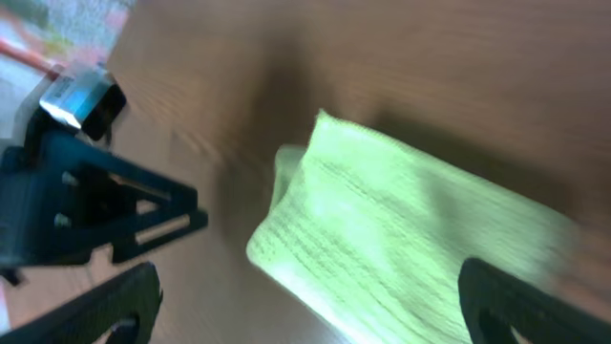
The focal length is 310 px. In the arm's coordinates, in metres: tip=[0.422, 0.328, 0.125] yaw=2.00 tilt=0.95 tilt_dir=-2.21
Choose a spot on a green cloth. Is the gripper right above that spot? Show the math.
Green cloth: pixel (383, 215)
Going straight down, the gripper lands at: (406, 286)
Error right in the image ≈ -0.008 m
Error up in the image ≈ 0.041 m
Image right, in the arm's axes = (cos(yaw), sin(yaw)) = (cos(2.00), sin(2.00)) = (-0.416, 0.909)
Image up, in the arm's axes = (-sin(yaw), cos(yaw)) = (-0.909, -0.416)
Move = error right × image right + error up × image up = -0.008 × (-0.416, 0.909) + 0.041 × (-0.909, -0.416) = (-0.034, -0.024) m
Goal = tip + move = (0.422, 0.328) + (-0.034, -0.024) = (0.388, 0.304) m
Length of the move = √((-0.034)² + (-0.024)²) = 0.042 m
Lined up (within 0.02 m)? 0.042 ≥ 0.02, so no
